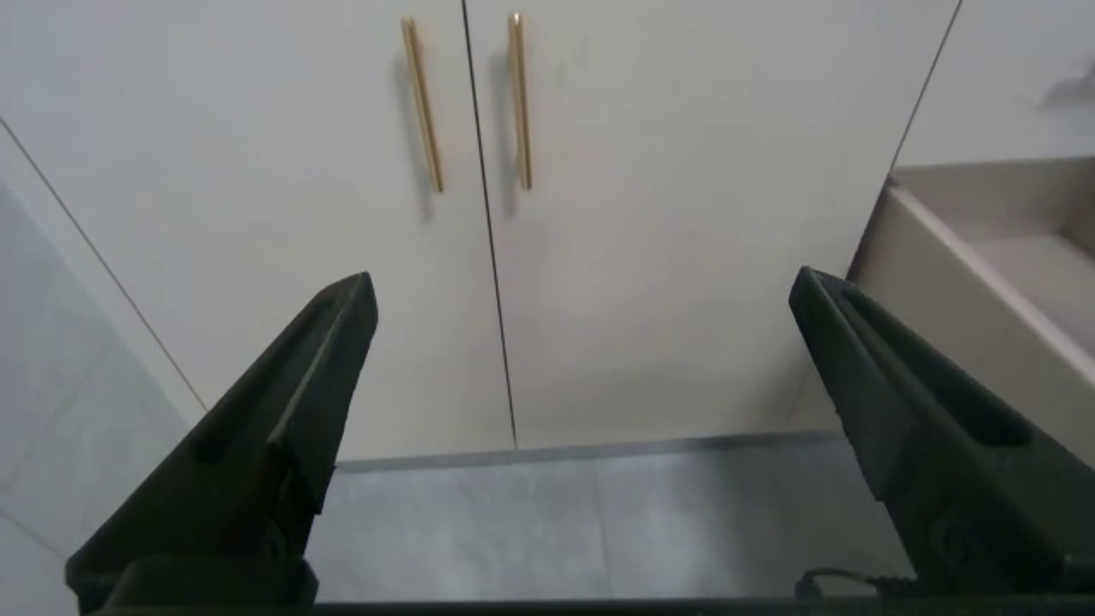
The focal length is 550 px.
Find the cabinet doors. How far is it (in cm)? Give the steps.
Pixel: (471, 204)
Opposite edges: (92, 237), (481, 209)
Apparent size = sqrt((481 - 92)^2 + (237 - 209)^2) = 390 px
Physical size: about 37.0 cm
Distance = focal length * physical size / apparent size = 550 * 37.0 / 390 = 52.2 cm
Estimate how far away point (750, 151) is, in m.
0.515
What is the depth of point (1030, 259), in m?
0.681
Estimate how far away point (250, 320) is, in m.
0.597
